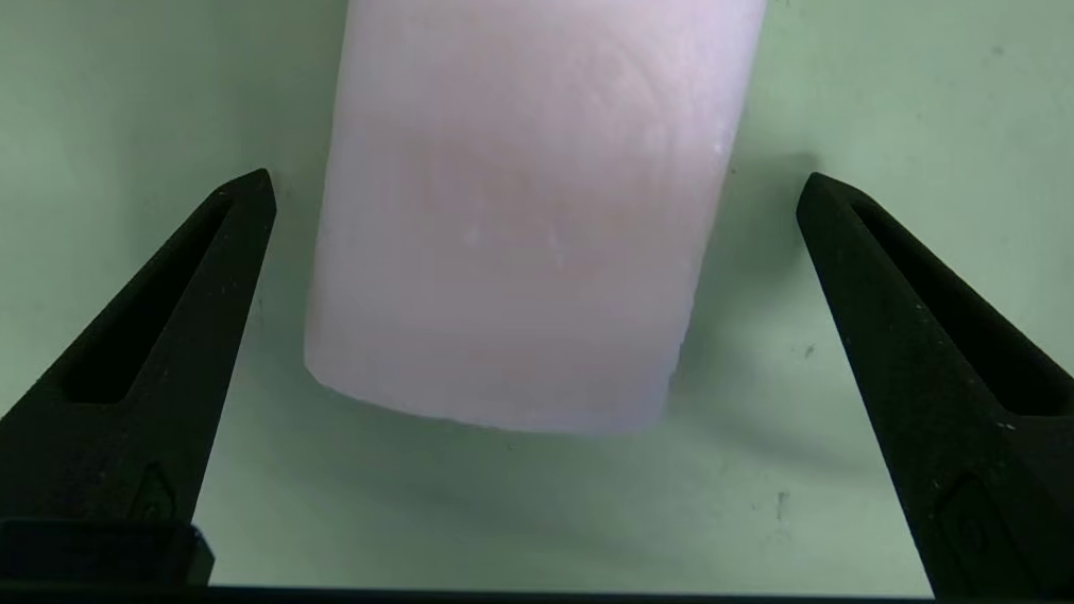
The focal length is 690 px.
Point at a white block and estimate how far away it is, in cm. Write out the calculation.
Pixel: (532, 137)
Endpoints: (335, 105), (726, 172)
Size in the image = √((726 − 335)² + (172 − 105)²) = 397 px
True size ≈ 6.2 cm
Depth = focal length × true size / size in the image = 690 × 6.2 / 397 = 10.8 cm
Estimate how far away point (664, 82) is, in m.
0.10
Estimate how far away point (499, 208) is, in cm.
10.6
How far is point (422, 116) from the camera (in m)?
0.10
